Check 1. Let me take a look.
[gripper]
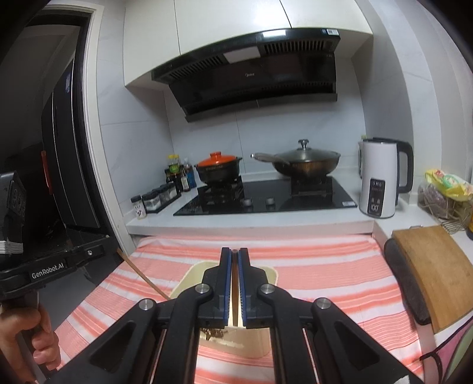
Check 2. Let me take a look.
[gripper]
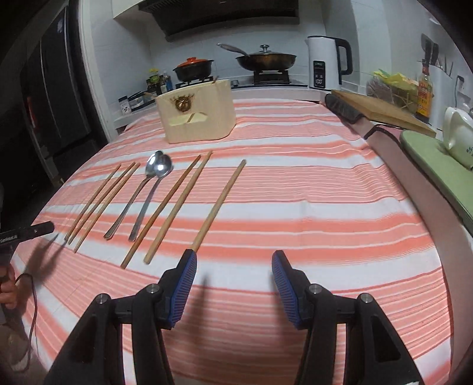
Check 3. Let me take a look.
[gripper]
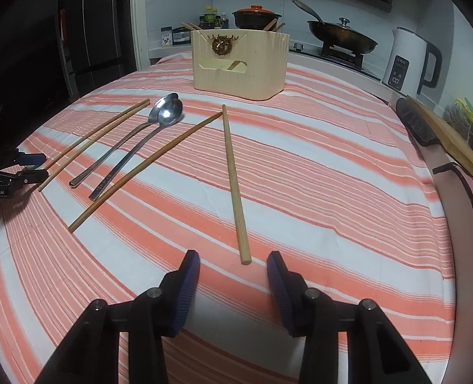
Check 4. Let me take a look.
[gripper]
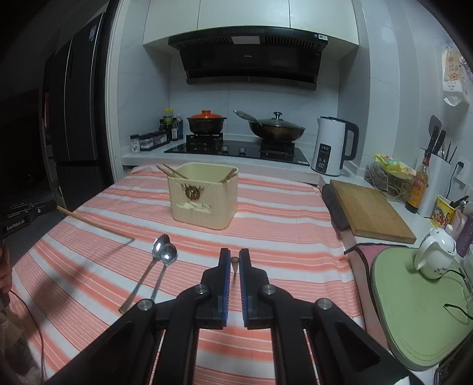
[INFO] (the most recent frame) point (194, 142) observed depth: 39.7 inches
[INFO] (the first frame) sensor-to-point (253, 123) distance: 39.6 inches
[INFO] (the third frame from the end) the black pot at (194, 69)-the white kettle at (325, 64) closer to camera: the white kettle
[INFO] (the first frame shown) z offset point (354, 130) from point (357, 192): 6.8 inches
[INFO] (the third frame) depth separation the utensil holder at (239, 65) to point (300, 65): 9.7 inches
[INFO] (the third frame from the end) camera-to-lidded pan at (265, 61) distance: 25.7 inches
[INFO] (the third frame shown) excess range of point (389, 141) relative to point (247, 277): 5.0 inches
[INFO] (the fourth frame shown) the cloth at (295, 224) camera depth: 18.4 inches
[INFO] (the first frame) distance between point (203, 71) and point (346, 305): 42.7 inches
